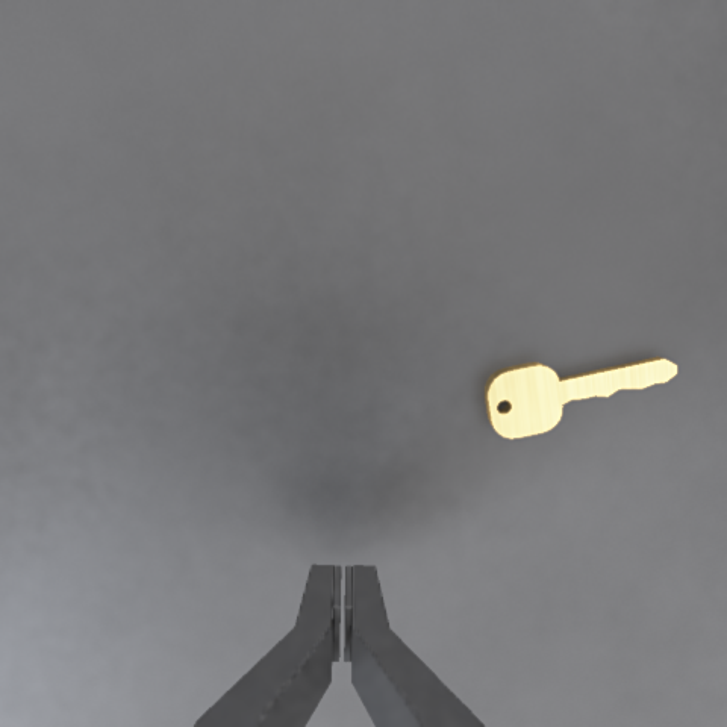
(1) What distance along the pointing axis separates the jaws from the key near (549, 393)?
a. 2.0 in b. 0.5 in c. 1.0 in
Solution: b. 0.5 in
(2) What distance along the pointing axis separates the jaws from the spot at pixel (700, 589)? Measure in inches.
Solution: 0.7 in
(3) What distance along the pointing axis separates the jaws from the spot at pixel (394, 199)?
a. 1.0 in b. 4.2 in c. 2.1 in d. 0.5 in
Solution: d. 0.5 in
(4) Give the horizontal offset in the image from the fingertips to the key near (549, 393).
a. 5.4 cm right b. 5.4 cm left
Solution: a. 5.4 cm right
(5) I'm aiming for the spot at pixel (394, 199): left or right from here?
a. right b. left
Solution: a. right
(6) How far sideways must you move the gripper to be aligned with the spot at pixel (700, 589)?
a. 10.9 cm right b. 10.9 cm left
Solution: a. 10.9 cm right
